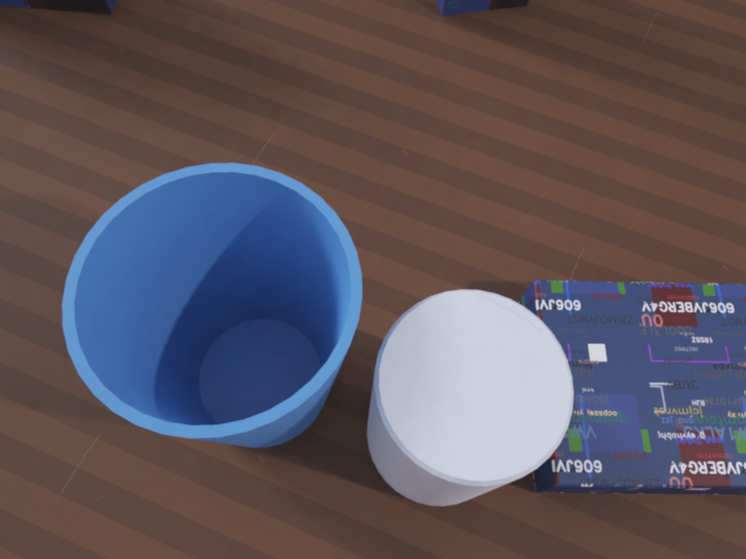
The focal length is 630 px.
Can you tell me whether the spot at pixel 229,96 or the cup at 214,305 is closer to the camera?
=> Closer: the cup at 214,305
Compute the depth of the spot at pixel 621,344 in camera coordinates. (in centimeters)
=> The camera is 23.5 centimetres from the spot at pixel 621,344.
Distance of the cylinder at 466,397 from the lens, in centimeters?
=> About 16.8 centimetres.
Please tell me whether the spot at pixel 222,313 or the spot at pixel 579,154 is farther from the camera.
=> The spot at pixel 579,154 is further.
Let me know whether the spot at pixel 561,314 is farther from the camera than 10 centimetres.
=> yes
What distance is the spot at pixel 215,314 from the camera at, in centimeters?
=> I'd estimate 24.2 centimetres.
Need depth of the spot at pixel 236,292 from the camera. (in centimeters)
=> That's 23.7 centimetres.
